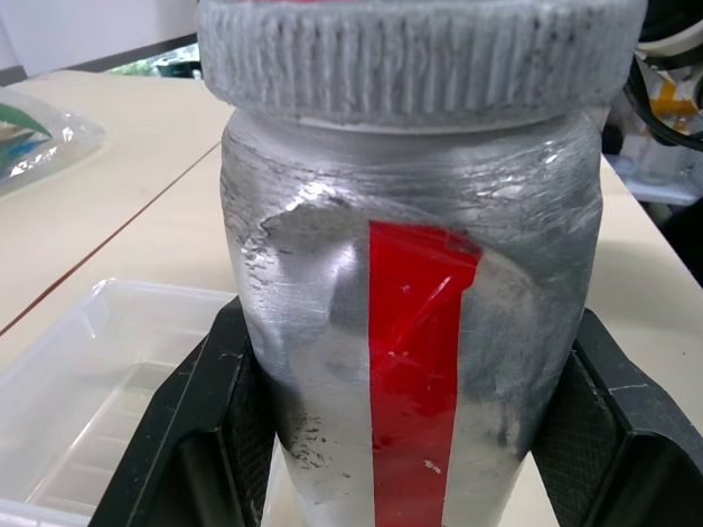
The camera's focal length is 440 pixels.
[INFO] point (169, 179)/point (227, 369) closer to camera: point (227, 369)
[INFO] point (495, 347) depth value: 2.2 in
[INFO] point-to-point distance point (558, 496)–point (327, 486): 1.5 in
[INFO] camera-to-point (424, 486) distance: 2.8 in
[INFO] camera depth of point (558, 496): 2.7 in
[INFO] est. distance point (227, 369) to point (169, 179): 13.4 in
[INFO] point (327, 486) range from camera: 2.9 in
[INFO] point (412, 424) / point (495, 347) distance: 0.6 in
